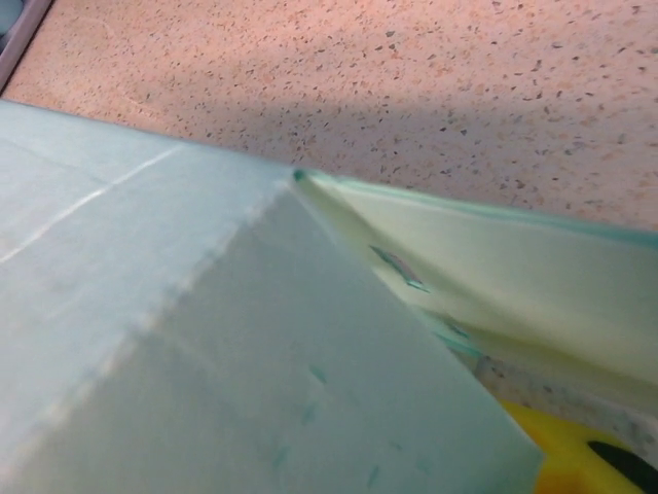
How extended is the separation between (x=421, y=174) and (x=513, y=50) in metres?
0.063

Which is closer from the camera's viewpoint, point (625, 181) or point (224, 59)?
point (625, 181)

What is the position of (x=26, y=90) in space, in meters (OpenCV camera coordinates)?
(-0.280, -0.148, 0.367)

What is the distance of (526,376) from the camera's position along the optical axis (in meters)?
0.118

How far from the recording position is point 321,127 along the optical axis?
7.52 inches

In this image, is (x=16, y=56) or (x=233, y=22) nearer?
(x=233, y=22)

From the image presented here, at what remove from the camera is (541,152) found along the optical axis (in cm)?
14.1

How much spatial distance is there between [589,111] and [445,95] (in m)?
0.053

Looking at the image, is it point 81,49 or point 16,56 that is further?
point 16,56

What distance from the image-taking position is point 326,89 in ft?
0.653

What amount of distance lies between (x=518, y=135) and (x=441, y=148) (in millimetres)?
28

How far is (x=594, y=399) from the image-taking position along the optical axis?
11.0 cm

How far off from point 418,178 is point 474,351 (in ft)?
0.229

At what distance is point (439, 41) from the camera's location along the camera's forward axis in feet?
0.586

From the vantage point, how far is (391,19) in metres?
0.197

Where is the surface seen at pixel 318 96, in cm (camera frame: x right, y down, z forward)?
(-0.6, -7.7, 20.0)

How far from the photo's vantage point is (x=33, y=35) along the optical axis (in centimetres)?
41.2
